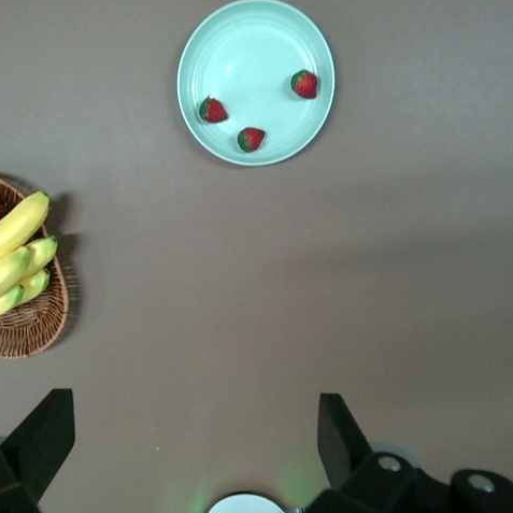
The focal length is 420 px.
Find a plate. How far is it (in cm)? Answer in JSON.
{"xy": [242, 56], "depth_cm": 53.7}
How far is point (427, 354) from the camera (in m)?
0.63
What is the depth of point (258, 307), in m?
0.62
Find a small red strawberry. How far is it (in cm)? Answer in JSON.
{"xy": [303, 82], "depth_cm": 51.9}
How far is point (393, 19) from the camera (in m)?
0.52
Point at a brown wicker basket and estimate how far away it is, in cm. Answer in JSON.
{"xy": [22, 332], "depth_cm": 63.6}
